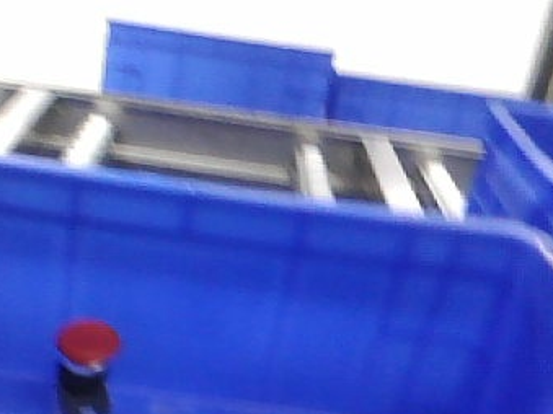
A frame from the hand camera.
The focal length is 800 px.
Quick one: depth of the red-capped button, in inches? A rough figure will do. Format: JSON
Answer:
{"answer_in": 18}
